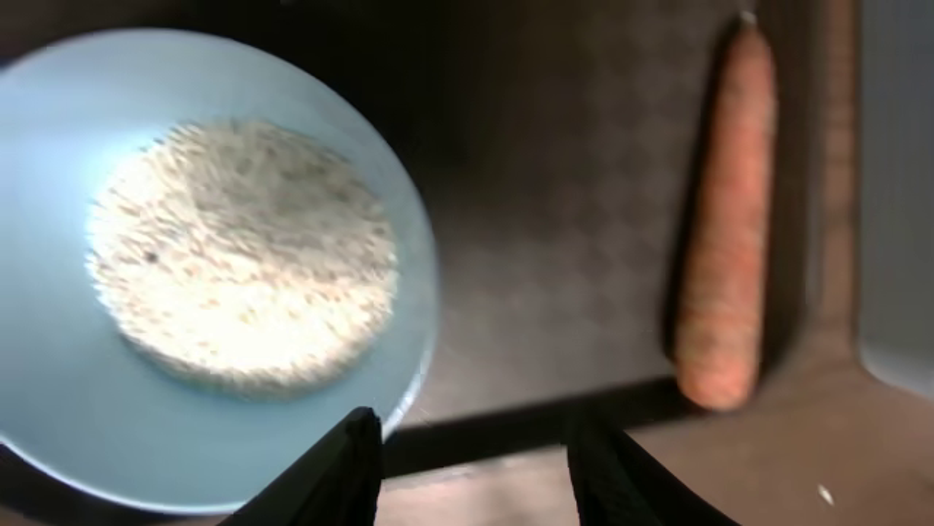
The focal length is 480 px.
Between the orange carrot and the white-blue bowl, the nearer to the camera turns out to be the white-blue bowl.
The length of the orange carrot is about 12.9 centimetres.
